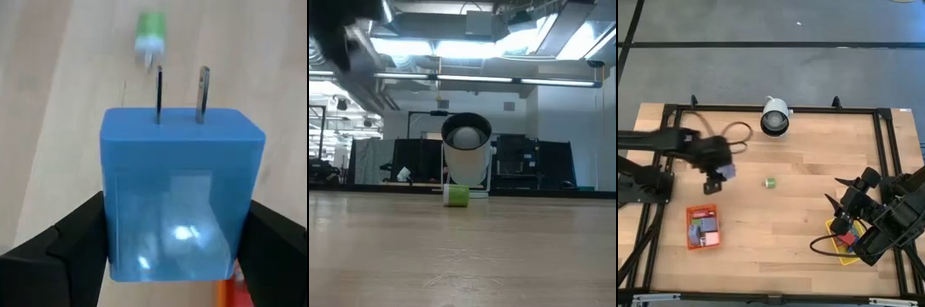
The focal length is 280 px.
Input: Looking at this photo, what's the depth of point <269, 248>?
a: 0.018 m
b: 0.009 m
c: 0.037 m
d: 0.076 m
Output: d
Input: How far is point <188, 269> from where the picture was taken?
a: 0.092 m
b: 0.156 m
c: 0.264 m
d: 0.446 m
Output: a
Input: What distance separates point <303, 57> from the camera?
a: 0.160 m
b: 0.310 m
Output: b
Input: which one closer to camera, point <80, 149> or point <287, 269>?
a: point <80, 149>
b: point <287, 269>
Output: b
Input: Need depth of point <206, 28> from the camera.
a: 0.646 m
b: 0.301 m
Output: b
